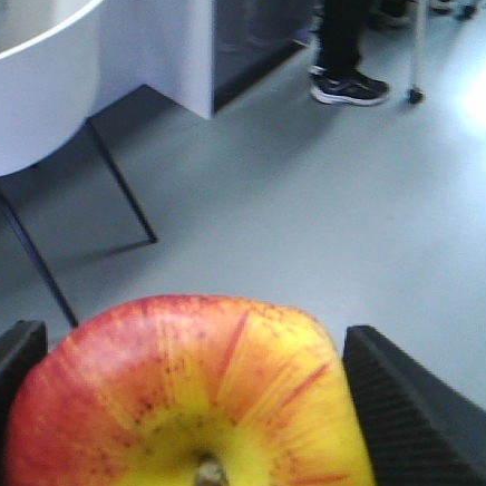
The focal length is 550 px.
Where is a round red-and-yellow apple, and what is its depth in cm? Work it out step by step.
Pixel: (178, 401)
Opposite edges: (13, 402), (351, 402)
Size in the image = 351 - 13 = 338 px
Physical size ≈ 6.0 cm
Distance = focal length × physical size / size in the image = 550 × 6.0 / 338 = 9.8 cm
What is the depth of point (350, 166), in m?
1.794
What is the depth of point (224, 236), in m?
1.603
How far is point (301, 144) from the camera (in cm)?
186.6
